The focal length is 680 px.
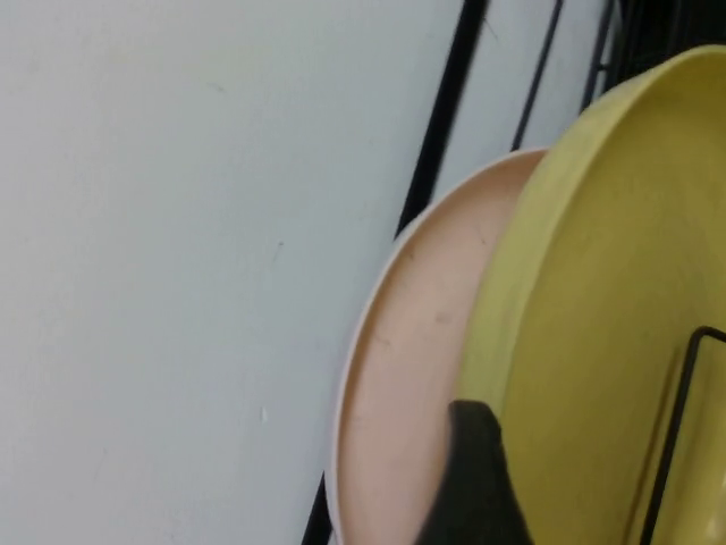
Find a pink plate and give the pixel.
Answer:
(397, 376)

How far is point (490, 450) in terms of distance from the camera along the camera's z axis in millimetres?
93

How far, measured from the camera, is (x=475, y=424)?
3.98 inches

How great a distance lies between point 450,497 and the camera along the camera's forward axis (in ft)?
0.270

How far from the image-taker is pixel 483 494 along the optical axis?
8.3cm

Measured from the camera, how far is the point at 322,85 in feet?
0.926

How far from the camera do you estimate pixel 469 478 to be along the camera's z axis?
0.283 feet

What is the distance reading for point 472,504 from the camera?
81 mm
